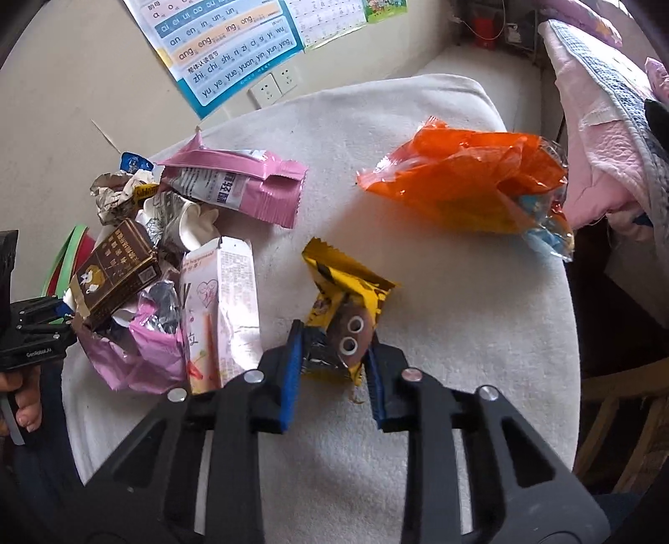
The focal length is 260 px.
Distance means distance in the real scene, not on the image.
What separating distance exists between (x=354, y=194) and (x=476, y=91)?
194 millimetres

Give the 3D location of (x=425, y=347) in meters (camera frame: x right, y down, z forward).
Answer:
(0.046, 0.042, 0.117)

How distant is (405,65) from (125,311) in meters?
1.455

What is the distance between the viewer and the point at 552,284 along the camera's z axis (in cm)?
10.8

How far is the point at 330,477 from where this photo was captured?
96mm

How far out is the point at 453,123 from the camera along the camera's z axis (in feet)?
0.602

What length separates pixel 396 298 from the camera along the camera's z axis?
133 millimetres

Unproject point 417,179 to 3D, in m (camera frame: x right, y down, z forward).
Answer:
(0.043, -0.042, 0.121)

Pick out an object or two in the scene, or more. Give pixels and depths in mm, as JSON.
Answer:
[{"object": "whole orange bag", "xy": [464, 188], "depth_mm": 112}, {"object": "yellow snack wrapper", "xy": [343, 310], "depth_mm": 103}]

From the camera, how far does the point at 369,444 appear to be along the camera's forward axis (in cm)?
10.1

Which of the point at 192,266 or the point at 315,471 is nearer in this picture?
the point at 315,471

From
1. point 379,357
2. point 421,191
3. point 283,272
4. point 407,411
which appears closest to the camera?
point 407,411

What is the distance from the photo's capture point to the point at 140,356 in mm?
117

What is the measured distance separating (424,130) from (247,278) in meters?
0.149

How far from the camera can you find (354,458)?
0.099m

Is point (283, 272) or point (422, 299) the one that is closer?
point (422, 299)

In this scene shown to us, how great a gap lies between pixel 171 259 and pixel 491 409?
19.6cm

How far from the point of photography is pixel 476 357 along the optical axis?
0.352 feet
